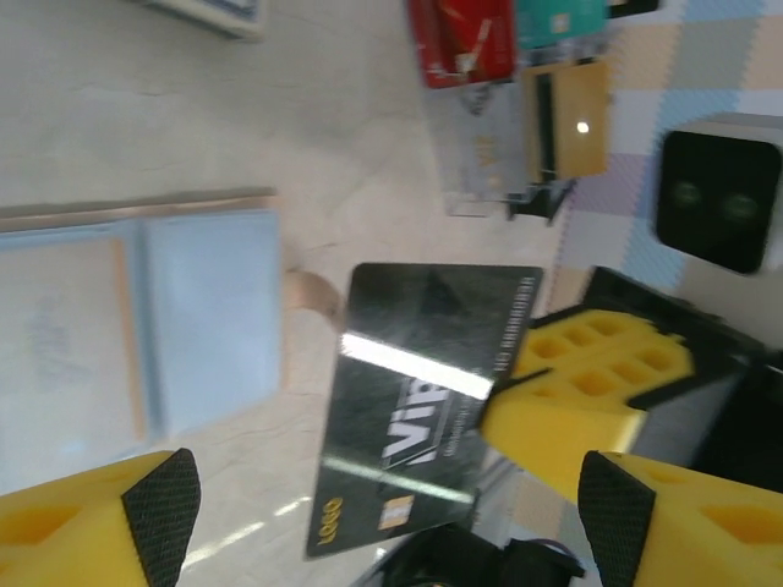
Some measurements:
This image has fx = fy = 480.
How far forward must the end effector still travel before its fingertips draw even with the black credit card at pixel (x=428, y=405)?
Approx. 30 mm
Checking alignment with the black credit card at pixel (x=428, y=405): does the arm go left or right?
Right
